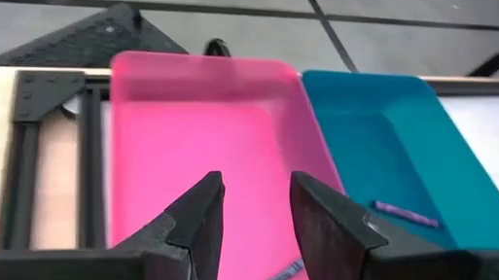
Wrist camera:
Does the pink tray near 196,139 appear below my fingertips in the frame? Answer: No.
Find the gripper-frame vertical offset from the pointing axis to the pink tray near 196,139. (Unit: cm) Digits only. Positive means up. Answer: -6
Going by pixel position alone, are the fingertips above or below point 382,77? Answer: Below.
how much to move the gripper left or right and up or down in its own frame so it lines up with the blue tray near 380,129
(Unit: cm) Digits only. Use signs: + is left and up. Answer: [-20, -8]
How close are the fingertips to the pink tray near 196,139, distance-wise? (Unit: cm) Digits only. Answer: 23
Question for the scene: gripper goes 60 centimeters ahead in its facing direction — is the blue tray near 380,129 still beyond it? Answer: No.
